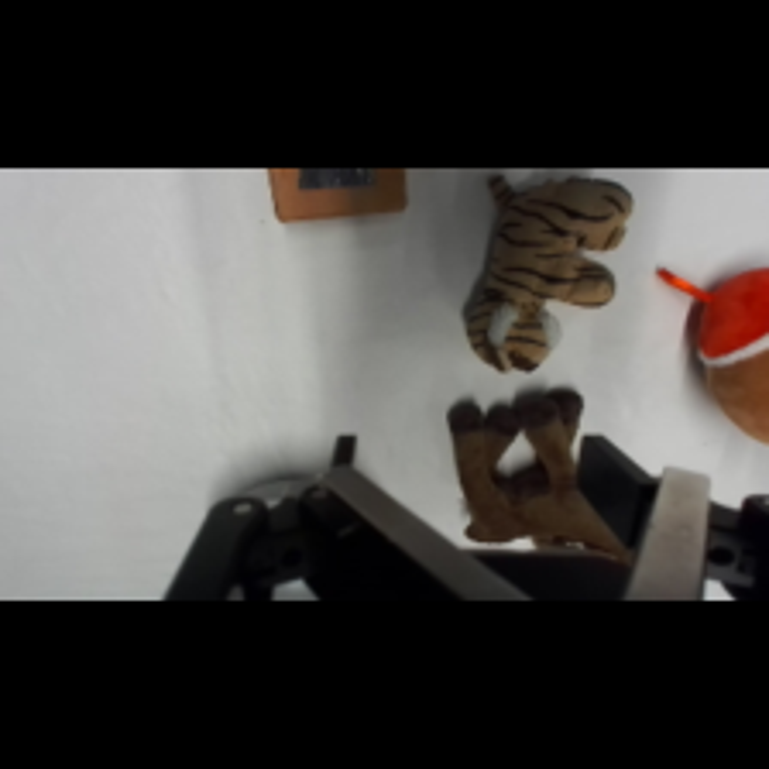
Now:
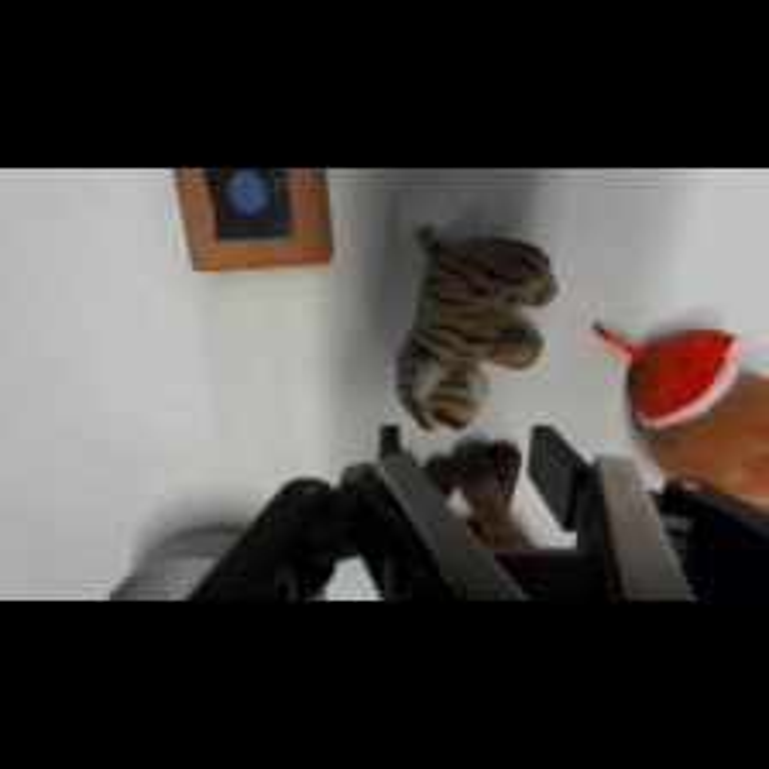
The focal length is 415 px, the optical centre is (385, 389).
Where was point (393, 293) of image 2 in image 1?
[461, 241]
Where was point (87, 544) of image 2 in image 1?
[165, 494]
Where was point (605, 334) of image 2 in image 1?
[669, 277]
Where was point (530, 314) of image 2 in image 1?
[598, 257]
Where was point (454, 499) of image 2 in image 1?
[517, 443]
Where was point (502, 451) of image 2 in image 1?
[565, 396]
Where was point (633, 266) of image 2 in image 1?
[700, 206]
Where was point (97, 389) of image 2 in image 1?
[176, 345]
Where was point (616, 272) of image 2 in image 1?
[682, 214]
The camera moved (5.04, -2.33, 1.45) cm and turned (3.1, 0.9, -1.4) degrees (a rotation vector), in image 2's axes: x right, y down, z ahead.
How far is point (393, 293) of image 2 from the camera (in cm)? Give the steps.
In image 1: (461, 241)
Lens distortion: small
Without the rotation = (461, 241) rotated by (-3.1, -0.9, 1.4) degrees = (456, 268)
Shift in x = 456 - 393 = 63 px
Pixels from centre = 456 - 385 = 71 px
Depth = (focal length × move right - pixels from centre × move ahead) / shift = (415 × 5.04 - 71 × 1.45) / 63 = (2091.6 - 102.95) / 63 = 1988.65 / 63 = 31.6 cm
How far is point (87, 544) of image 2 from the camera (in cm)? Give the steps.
In image 1: (165, 494)
Lens distortion: small
Without the rotation = (165, 494) rotated by (-3.1, -0.9, 1.4) degrees = (150, 514)
Shift in x = 150 - 87 = 63 px
Pixels from centre = 150 - 385 = -235 px
Depth = (focal length × move right - pixels from centre × move ahead) / shift = (415 × 5.04 - (-235) × 1.45) / 63 = (2091.6 - (-340.75)) / 63 = 2432.35 / 63 = 38.6 cm
